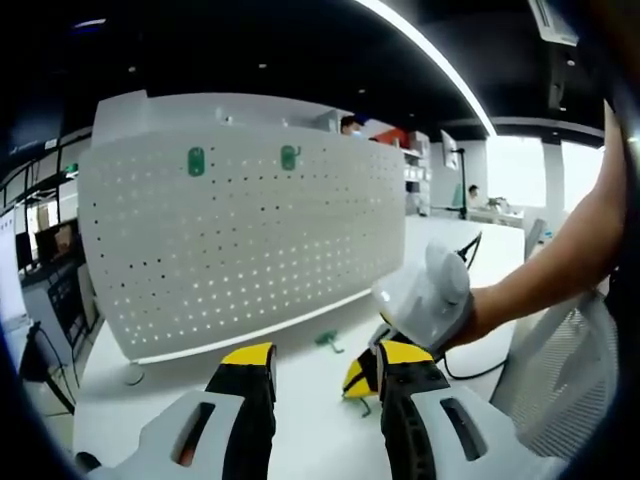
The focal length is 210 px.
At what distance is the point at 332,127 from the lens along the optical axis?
102.34 inches

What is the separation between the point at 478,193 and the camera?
4051 millimetres

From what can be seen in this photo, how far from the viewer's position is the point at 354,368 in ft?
0.730

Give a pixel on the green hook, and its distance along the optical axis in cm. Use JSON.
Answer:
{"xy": [368, 409], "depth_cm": 20.3}

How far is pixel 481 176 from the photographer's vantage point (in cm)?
392.7

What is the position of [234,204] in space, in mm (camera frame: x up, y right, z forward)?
(62, -137, 306)

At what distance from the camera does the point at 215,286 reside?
0.308 meters

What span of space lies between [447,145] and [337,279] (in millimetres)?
2016

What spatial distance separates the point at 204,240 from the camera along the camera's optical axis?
11.32 inches

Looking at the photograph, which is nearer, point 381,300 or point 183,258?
point 381,300

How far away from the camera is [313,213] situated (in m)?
0.392

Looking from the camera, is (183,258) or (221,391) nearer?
(221,391)

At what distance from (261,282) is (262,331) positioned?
0.331 feet

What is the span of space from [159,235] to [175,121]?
2769 mm

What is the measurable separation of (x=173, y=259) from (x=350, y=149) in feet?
1.278

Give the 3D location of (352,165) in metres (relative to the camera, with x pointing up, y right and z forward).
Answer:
(0.167, 0.061, 0.424)

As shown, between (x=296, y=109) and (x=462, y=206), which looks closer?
(x=462, y=206)

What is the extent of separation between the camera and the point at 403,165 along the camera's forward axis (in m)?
0.528
